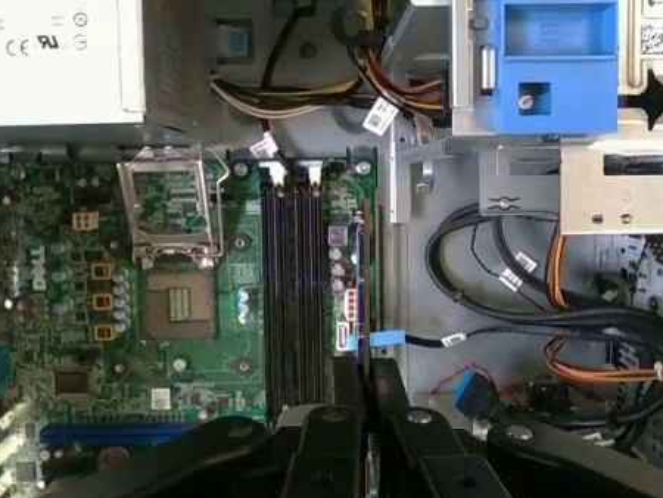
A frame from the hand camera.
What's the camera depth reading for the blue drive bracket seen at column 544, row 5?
18.5 centimeters
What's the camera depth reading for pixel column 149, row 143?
30.3 centimeters
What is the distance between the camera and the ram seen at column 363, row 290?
34.4 centimeters
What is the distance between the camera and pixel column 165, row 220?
34.4 centimeters
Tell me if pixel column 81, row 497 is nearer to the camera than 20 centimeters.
yes
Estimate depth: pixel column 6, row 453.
36.0 centimeters
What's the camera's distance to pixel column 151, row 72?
20.5 centimeters
